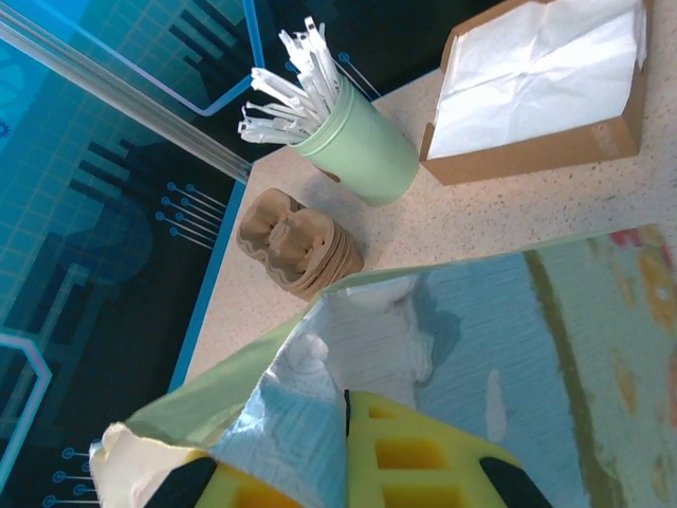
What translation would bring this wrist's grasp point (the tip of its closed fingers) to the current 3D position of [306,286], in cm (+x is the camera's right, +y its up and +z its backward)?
(-4.2, 0.1, -40.7)

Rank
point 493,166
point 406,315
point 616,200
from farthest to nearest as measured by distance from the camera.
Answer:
point 493,166, point 616,200, point 406,315

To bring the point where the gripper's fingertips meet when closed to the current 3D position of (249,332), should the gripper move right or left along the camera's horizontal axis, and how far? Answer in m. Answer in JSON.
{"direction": "left", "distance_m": 0.154}

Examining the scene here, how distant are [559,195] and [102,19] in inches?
30.02

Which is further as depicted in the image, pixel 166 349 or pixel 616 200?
pixel 166 349

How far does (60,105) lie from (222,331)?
52.2cm

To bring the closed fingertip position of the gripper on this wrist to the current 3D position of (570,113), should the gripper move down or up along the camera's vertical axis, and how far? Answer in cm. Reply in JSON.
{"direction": "up", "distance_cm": 16.9}

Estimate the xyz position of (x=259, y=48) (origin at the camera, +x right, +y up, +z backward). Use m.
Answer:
(-0.133, 0.348, -0.682)

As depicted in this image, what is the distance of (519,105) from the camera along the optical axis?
1.403 ft

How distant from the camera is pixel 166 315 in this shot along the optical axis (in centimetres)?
85.8

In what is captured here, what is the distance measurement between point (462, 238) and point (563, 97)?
16.9 centimetres

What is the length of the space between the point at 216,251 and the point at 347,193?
0.42 metres

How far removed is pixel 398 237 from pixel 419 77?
0.937 ft

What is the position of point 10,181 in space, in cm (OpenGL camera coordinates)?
(-56.4, 13.1, -70.0)

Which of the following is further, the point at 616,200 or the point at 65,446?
the point at 65,446

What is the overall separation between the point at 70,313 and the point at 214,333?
25.5cm

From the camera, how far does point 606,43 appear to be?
383 millimetres

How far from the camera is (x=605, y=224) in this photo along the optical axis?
36.5 cm

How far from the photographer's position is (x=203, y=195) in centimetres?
95.4

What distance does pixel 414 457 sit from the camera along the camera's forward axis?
72 mm

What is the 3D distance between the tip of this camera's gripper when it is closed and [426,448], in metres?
0.03

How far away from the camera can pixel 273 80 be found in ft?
1.69

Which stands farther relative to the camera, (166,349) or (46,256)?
(166,349)

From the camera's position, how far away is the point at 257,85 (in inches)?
20.27

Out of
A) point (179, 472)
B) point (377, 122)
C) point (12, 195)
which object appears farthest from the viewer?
point (12, 195)

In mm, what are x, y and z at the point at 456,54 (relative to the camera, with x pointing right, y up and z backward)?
(150, 263, -531)

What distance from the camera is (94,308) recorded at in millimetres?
765
